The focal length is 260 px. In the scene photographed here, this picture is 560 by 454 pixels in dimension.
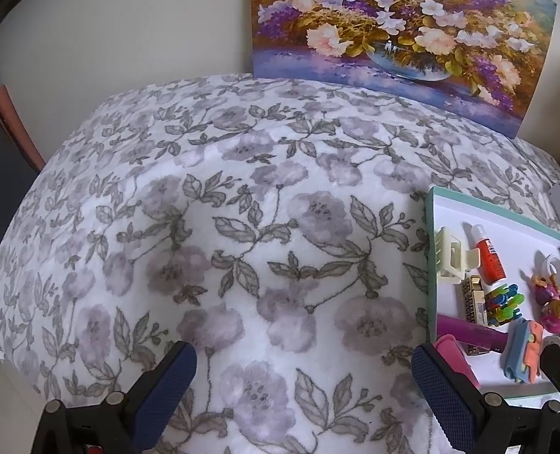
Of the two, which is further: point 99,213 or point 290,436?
point 99,213

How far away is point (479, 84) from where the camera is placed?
338 millimetres

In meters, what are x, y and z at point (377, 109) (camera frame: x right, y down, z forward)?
(0.162, -0.211, 0.395)

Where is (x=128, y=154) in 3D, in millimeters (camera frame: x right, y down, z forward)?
(-263, -136, 385)

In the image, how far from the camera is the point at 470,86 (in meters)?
0.351

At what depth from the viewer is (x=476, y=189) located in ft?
0.960

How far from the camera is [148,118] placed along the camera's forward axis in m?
0.448

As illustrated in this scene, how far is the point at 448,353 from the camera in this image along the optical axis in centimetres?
15.0

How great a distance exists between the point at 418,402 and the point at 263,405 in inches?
5.44

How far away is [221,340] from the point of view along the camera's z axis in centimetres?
21.2

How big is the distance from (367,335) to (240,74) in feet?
1.859

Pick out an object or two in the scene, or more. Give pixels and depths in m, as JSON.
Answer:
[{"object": "teal-rimmed white tray", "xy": [431, 232], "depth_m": 0.231}]

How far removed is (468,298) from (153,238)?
0.350m

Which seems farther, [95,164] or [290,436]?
[95,164]

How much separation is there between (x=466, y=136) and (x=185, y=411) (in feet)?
1.840

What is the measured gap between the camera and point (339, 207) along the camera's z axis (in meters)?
0.284

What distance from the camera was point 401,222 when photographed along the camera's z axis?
268 millimetres

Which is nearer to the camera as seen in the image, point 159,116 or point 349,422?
point 349,422
